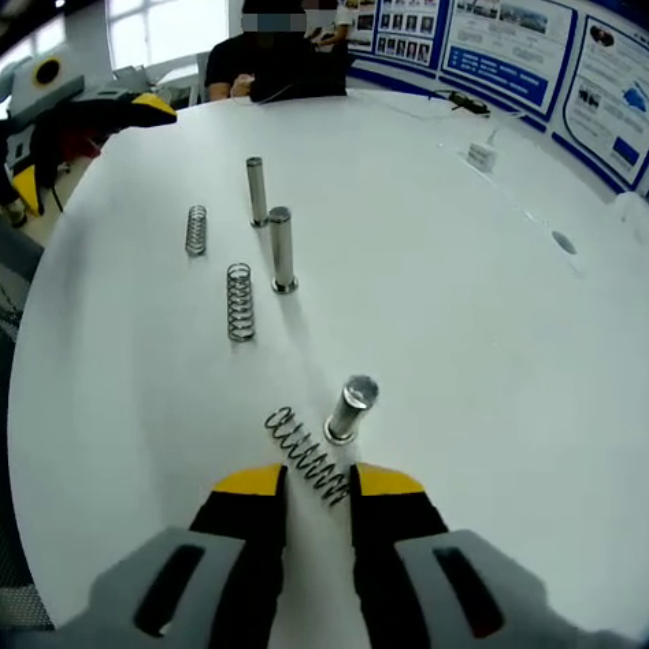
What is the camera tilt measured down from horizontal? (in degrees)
57°
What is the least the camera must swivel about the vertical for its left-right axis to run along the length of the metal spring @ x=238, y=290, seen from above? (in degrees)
78°
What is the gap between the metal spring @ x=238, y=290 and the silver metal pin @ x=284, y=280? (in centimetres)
1.4 cm
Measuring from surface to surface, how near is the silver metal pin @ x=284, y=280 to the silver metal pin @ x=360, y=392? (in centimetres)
8.3 cm
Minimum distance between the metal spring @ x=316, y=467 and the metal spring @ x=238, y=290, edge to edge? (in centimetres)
4.4 cm
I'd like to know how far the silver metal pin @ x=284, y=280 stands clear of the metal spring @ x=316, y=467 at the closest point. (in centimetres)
7.2 cm
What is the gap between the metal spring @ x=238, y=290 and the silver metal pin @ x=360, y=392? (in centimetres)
6.4 cm
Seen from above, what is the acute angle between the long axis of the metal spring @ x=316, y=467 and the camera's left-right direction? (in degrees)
51°
